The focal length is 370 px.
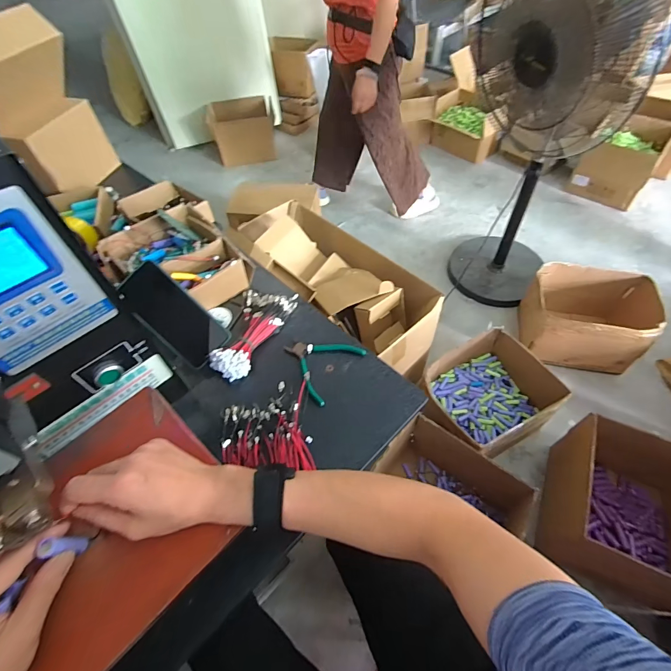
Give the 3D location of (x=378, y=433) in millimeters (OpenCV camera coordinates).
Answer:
(61, 139, 520)

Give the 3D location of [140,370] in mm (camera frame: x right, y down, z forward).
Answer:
(-248, 44, 466)

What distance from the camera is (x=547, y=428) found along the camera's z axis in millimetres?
1344

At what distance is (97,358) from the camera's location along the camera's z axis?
0.413 metres

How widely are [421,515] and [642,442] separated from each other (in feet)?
3.995

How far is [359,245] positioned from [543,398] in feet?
2.619

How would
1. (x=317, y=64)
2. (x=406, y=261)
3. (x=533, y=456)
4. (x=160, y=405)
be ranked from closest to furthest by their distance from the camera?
(x=160, y=405)
(x=533, y=456)
(x=406, y=261)
(x=317, y=64)

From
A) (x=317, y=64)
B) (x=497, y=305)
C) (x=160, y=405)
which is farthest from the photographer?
(x=317, y=64)

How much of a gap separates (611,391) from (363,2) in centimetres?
174.2

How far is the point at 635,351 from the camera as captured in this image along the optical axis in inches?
51.34

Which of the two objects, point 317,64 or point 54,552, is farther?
point 317,64

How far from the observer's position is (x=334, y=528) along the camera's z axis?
0.322 meters

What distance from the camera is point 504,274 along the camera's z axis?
72.08 inches

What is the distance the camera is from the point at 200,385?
0.560 metres

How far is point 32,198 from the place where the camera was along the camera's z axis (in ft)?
0.912

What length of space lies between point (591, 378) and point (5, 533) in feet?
5.715

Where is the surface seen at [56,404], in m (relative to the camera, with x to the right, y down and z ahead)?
(-0.310, 0.076, 0.407)

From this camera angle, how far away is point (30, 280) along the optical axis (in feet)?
1.031

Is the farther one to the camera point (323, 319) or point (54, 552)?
point (323, 319)

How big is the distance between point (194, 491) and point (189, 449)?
81 mm

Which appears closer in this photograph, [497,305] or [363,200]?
[497,305]

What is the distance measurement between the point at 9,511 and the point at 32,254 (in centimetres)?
19.7

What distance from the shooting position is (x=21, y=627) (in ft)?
0.889
